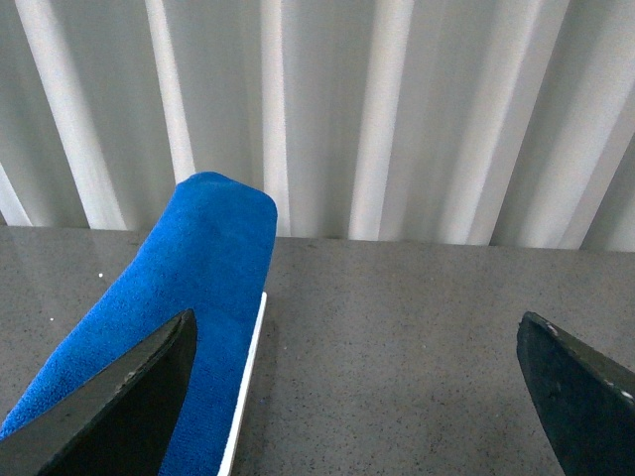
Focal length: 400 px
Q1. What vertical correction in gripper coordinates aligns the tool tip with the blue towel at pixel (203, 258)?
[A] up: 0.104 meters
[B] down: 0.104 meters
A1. B

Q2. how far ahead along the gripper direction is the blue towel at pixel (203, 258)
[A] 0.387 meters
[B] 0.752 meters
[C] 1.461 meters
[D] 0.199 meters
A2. D

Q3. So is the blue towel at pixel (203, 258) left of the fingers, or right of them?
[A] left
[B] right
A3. A

